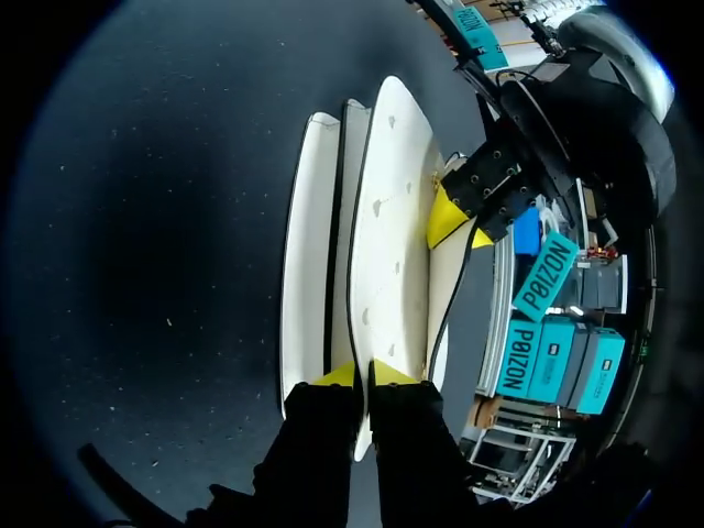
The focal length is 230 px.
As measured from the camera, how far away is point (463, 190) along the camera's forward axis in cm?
12.0

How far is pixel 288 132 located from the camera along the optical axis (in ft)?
0.368

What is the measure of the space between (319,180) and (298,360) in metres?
0.107

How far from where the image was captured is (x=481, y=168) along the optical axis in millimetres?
111

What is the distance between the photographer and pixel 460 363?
335 millimetres

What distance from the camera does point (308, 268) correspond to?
12.8cm

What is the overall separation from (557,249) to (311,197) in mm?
938

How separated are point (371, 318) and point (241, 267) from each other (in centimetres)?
6.6

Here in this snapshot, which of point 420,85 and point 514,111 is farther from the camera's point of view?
point 420,85

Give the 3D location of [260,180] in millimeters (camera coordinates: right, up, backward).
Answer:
(-53, 47, -104)

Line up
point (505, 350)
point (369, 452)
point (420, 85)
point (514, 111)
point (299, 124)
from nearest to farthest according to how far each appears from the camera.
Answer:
1. point (514, 111)
2. point (299, 124)
3. point (369, 452)
4. point (420, 85)
5. point (505, 350)

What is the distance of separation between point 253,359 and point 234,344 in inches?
0.52

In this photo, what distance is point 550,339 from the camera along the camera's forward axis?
2.282ft

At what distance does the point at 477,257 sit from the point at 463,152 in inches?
7.13

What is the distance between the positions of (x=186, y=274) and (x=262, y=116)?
9.2 cm

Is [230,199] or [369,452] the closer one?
[230,199]

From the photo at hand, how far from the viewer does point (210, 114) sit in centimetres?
7.7

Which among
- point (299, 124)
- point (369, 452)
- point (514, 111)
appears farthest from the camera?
point (369, 452)

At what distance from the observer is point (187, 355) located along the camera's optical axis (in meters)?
0.079

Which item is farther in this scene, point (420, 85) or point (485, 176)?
point (420, 85)

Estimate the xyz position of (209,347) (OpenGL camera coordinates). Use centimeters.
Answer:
(-7.3, -3.5, -8.8)

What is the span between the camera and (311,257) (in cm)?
12.9

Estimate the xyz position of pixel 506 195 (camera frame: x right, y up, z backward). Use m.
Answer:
(0.085, 0.047, -0.116)
